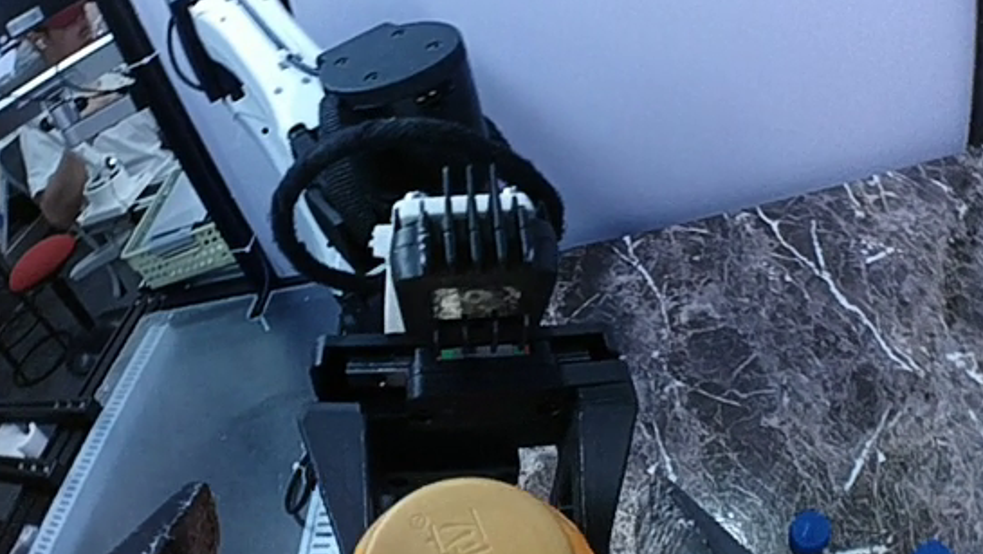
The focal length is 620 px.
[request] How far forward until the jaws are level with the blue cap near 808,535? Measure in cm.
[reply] approx. 13.8 centimetres
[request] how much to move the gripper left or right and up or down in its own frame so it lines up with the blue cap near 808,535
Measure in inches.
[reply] 10.5 inches right, 10.3 inches down
